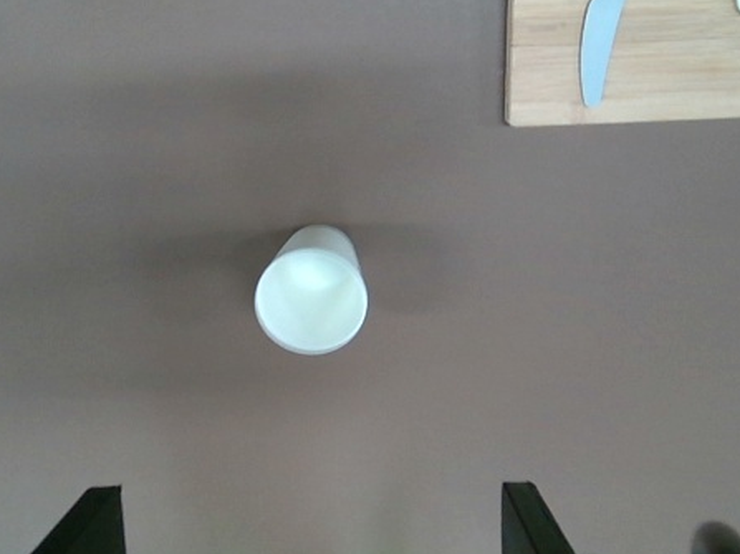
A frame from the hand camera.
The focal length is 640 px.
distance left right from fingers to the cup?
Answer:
It comes to 0.018 m to the left.
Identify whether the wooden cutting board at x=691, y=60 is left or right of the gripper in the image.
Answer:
Right, that's it.
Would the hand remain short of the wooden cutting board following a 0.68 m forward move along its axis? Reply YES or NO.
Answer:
NO
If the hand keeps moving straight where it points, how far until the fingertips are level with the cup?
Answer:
About 0.315 m.
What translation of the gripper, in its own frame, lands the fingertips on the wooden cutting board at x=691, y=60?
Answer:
Move 0.245 m to the right, 0.165 m up and 0.292 m forward.
